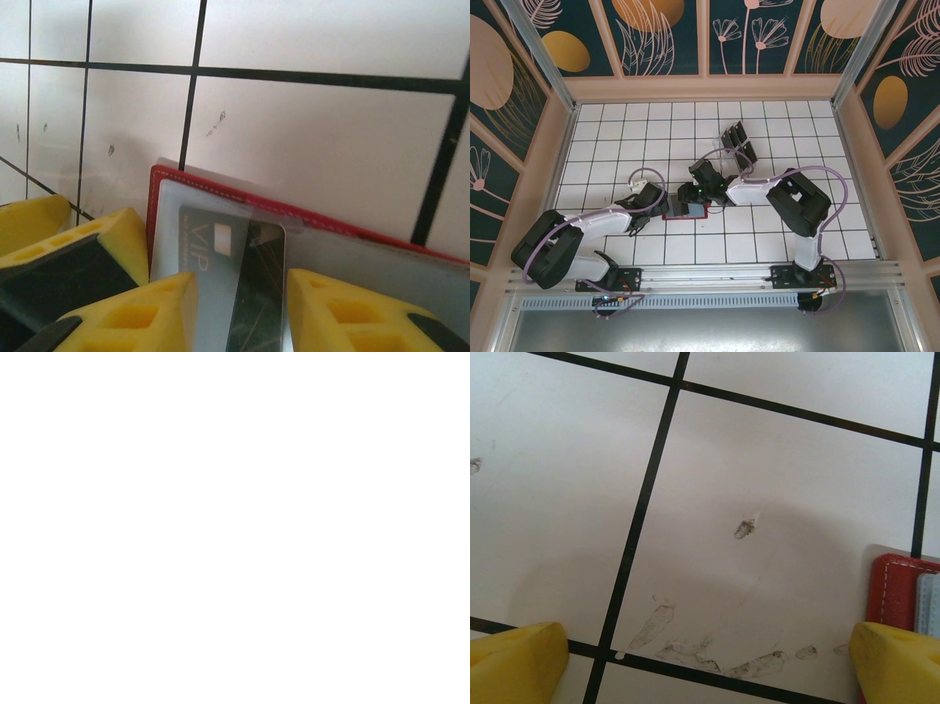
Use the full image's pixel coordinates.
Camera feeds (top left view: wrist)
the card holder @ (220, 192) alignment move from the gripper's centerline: 0.8 cm to the left, then 1.3 cm up
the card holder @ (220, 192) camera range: 12.2 cm
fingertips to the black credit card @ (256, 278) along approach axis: 1.4 cm
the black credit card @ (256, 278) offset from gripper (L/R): 0.6 cm to the right
